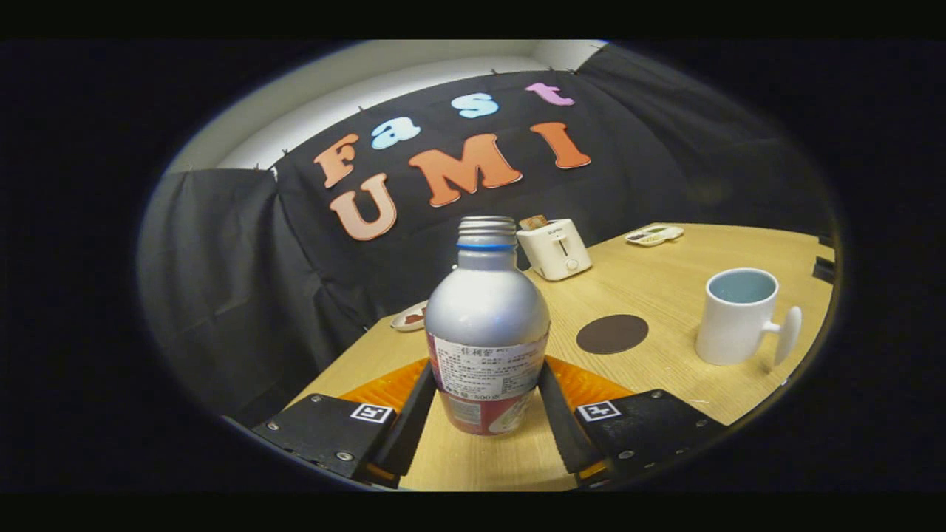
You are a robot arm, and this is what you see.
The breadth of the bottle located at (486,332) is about 2.3 inches.
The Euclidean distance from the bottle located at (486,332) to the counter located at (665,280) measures 15.0 inches.
